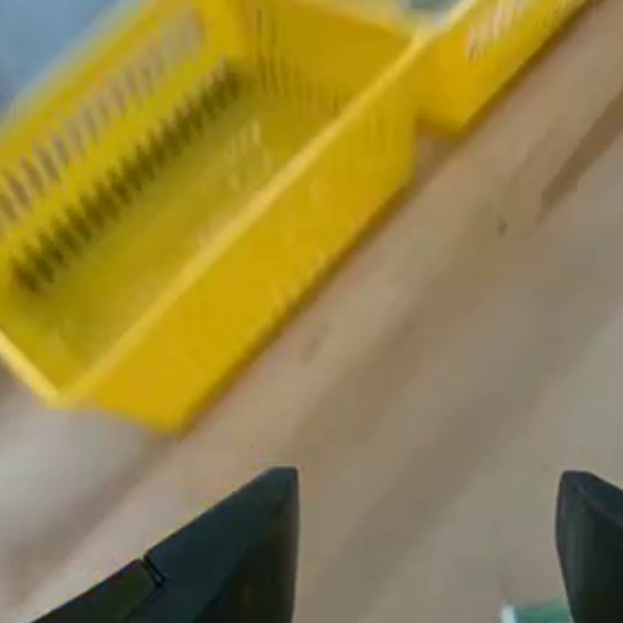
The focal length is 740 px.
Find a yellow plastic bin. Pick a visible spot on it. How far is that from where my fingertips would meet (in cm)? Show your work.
Where the fingertips would meet: pixel (432, 516), depth ≈ 11.0 cm
Yellow plastic bin: pixel (123, 235), depth ≈ 28.3 cm
Ahead = object depth - fingertip depth = 28.3 - 11.0 = 17.3 cm
Right of the fingertips ≈ -10.2 cm
Down from the fingertips ≈ -7.8 cm
Distance = √(ahead² + right² + down²) = √(17.3² + (-10.2)² + (-7.8)²) = 21.5 cm
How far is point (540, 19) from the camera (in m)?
0.260
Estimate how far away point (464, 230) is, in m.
0.252
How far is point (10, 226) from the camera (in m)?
0.258
